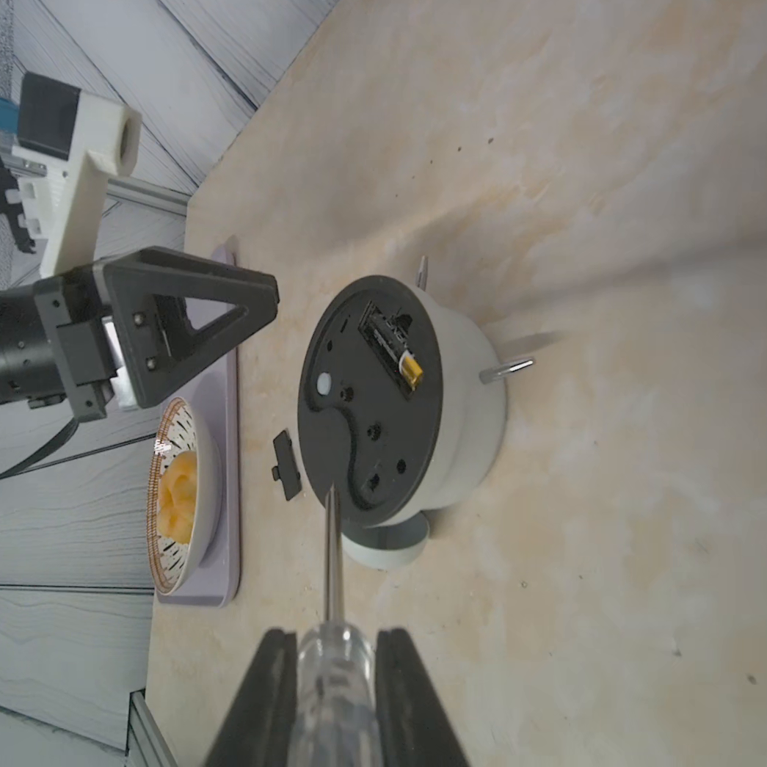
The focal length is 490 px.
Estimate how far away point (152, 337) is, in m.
0.22
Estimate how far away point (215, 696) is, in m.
0.48
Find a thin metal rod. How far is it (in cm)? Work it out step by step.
Pixel: (521, 365)
Edges: (480, 378), (534, 360)
Span in pixels = √((534 − 480)² + (378 − 360)²) = 57 px
Physical span ≈ 2.7 cm
Depth = focal length × physical span / span in pixels = 490 × 2.7 / 57 = 23.2 cm
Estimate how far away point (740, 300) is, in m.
0.16
